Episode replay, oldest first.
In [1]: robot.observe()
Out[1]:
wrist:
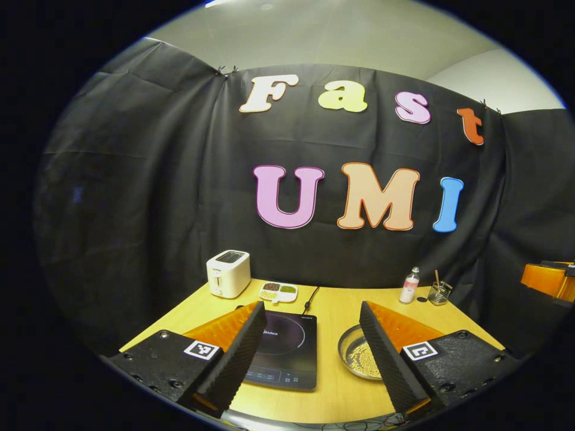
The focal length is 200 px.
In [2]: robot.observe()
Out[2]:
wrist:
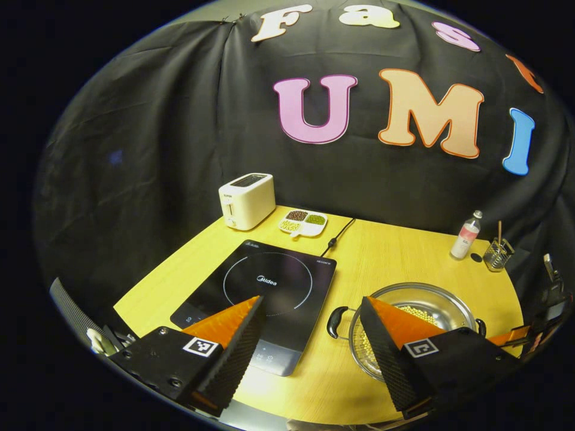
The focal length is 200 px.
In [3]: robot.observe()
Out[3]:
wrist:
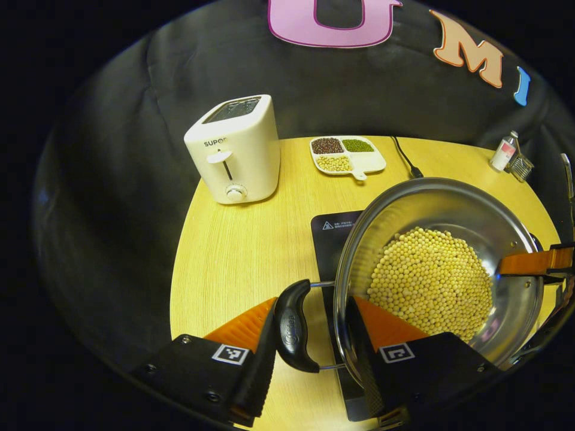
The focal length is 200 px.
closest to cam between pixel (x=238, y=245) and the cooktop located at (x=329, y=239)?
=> The cooktop located at (x=329, y=239)
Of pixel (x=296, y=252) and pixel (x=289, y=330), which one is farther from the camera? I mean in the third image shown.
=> Pixel (x=296, y=252)
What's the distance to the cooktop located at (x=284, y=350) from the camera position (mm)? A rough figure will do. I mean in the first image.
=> 353 mm
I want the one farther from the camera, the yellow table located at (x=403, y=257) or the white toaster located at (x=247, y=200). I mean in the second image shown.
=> The white toaster
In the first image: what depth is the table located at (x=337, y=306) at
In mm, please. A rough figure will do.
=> 636 mm
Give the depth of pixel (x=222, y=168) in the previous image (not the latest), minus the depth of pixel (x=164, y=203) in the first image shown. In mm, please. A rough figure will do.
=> 111 mm
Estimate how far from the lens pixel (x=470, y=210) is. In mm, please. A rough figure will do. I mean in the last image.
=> 148 mm
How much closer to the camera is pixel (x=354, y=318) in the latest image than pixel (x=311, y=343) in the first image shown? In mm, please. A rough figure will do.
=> 281 mm
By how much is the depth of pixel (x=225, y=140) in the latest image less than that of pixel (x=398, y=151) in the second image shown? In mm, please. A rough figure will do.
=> 249 mm
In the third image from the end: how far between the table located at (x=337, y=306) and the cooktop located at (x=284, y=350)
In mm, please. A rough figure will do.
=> 350 mm
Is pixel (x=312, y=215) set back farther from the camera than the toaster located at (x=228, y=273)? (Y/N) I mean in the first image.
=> Y
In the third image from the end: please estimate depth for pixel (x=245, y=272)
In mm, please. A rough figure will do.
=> 748 mm
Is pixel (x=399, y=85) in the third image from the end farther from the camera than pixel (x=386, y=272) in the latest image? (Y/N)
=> Y
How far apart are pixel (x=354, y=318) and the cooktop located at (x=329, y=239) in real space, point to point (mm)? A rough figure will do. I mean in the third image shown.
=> 123 mm
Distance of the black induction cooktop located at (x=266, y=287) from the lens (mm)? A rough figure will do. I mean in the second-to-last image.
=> 362 mm
